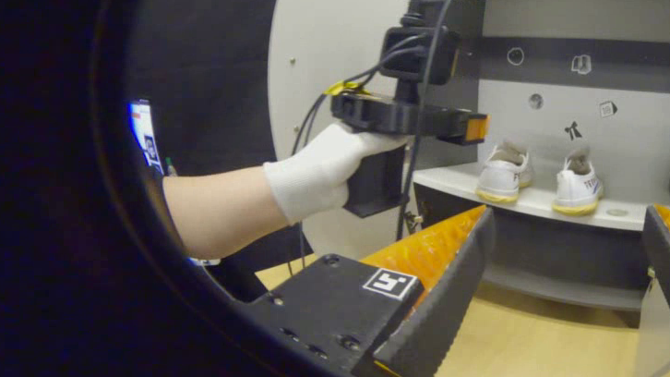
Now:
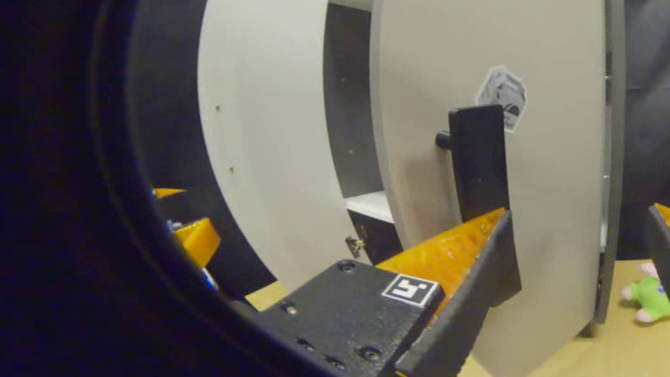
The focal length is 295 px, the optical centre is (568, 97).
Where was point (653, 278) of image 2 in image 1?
out of view
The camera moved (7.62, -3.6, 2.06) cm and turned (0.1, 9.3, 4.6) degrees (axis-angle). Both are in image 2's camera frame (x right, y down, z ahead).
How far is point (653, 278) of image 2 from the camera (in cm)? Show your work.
Match in image 1: out of view, so can't triangulate
Depth ≈ 58.5 cm
